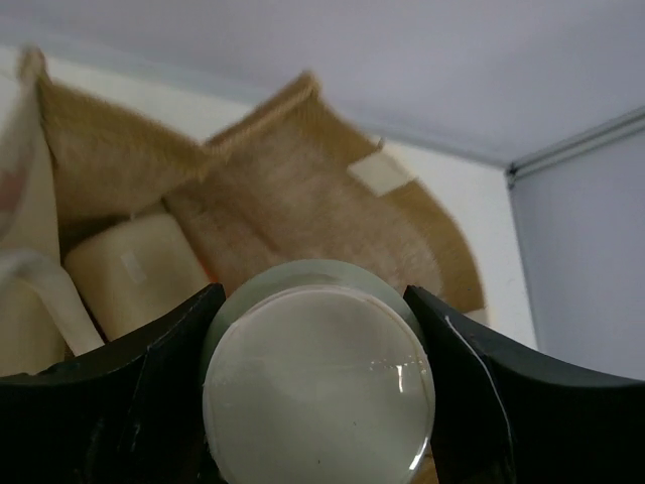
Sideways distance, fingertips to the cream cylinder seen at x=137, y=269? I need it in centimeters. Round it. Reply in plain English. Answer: 13 cm left, roughly.
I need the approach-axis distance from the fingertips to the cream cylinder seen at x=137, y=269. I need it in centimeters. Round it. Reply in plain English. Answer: About 8 cm, forward only.
